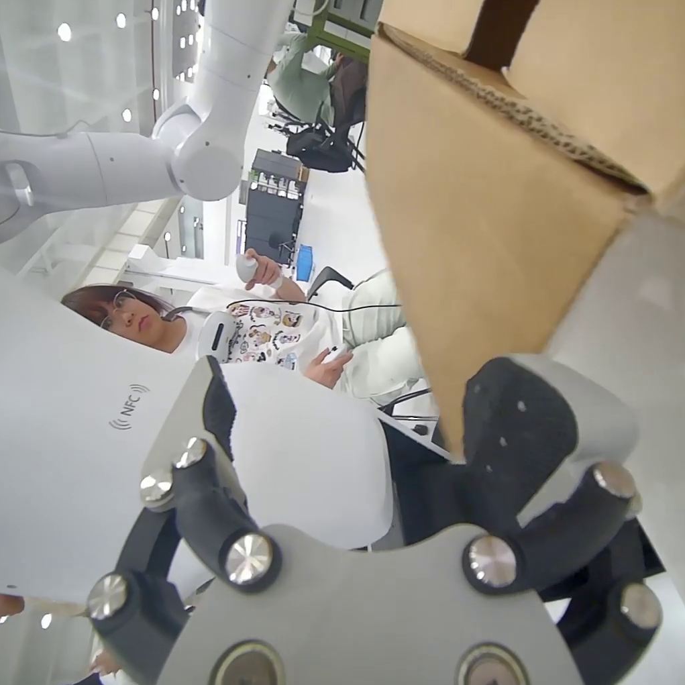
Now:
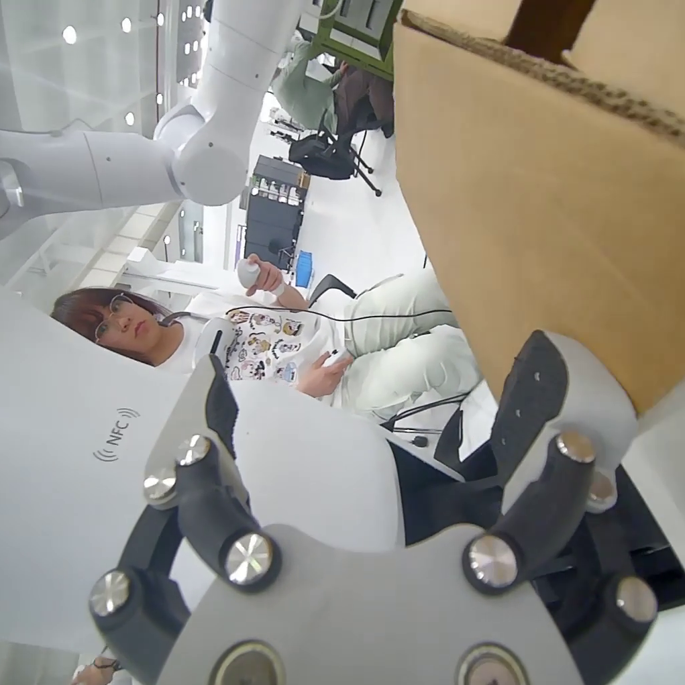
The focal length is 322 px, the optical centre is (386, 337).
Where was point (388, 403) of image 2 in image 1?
[386, 390]
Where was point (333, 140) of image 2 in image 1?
[330, 133]
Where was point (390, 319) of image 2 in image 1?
[387, 308]
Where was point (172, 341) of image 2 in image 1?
[175, 334]
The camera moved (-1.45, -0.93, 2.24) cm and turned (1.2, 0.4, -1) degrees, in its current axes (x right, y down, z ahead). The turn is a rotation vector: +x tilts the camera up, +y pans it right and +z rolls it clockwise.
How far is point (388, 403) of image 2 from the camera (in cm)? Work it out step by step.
In image 1: (386, 390)
Lens distortion: small
With the camera's turn undone = (386, 390) rotated by (-1.2, -0.4, 1) degrees = (383, 397)
Shift in y = 397 − 403 = -6 px, too small to triangulate
Depth ≈ 78.7 cm
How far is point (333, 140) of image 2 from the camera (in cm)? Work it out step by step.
In image 1: (330, 133)
Lens distortion: small
With the camera's turn undone = (330, 133) rotated by (-1.2, -0.4, 1) degrees = (332, 141)
Shift in x = 332 − 333 = -1 px, too small to triangulate
Depth ≈ 238.7 cm
